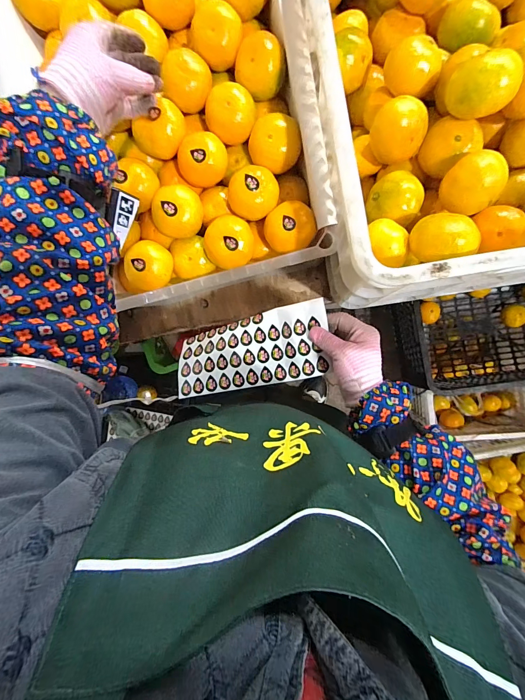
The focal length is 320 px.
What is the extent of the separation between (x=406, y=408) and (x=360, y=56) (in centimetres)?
43.3

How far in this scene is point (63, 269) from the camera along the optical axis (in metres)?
0.279

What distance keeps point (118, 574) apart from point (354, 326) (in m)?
0.345

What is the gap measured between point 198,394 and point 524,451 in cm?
103.2

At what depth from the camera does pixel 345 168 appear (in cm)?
32.5

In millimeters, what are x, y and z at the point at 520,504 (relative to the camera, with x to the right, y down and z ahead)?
(778, 466, 972)

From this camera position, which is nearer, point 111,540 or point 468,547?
point 111,540

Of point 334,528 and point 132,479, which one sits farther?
point 132,479

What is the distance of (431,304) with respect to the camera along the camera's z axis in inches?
38.54

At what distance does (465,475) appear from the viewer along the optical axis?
1.134 ft

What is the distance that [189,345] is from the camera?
1.655 feet

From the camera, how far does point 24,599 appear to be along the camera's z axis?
140 millimetres

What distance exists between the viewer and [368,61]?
15.77 inches

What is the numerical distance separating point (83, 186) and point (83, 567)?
318 millimetres

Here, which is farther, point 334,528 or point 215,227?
point 215,227

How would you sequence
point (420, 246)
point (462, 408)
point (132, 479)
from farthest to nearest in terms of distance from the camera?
point (462, 408) → point (420, 246) → point (132, 479)

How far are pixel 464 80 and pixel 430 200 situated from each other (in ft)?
0.398

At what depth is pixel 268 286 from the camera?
65.2 centimetres

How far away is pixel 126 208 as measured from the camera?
1.144 feet

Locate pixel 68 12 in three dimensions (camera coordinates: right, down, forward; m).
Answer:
(-0.241, -0.420, 0.401)

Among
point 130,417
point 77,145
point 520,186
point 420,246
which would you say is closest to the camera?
point 77,145

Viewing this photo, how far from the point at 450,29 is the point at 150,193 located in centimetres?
42.5

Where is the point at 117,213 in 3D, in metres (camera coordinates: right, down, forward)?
(-0.154, -0.145, 0.343)
